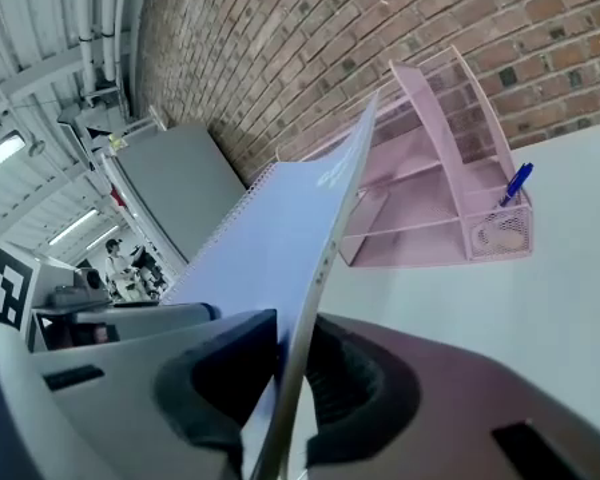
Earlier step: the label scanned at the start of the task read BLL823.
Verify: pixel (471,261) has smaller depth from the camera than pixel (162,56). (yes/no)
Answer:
Yes
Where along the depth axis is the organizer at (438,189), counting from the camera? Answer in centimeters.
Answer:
28.8 cm
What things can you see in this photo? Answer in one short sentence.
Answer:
A gripper holding a blue spiral notebook, a pink mesh organizer, a blue pen, a white table and a brick wall.
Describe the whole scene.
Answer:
A gripper is holding a light blue spiral notebook above a white table. A pink mesh organizer with a blue pen in it stands on the table near a brick wall. In the background is a workshop-like room with ceiling lights, pipes and other equipment.
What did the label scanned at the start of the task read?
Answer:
It read BLL823.
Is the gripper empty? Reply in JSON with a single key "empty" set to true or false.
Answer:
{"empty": false}
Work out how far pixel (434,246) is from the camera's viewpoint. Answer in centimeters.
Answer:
31.1 cm
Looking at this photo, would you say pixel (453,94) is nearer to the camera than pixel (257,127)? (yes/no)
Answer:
Yes
